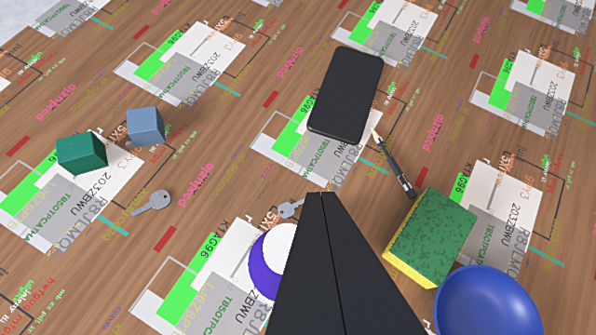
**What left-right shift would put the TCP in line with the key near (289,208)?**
Left: 1.7cm.

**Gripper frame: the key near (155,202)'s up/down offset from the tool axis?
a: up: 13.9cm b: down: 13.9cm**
b: down: 13.9cm

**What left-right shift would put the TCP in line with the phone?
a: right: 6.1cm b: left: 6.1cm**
a: right: 6.1cm

